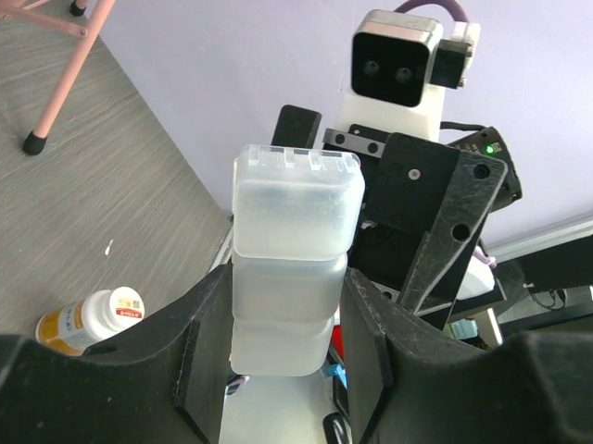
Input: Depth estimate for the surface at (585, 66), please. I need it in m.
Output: roughly 0.612 metres
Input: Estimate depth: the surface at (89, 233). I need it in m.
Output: roughly 0.497 metres
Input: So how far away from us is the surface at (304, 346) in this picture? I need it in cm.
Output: roughly 14.0 centimetres
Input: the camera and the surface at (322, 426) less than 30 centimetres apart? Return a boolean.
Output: false
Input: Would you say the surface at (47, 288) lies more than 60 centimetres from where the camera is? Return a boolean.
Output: false
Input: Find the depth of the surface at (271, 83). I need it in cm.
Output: roughly 68.7 centimetres
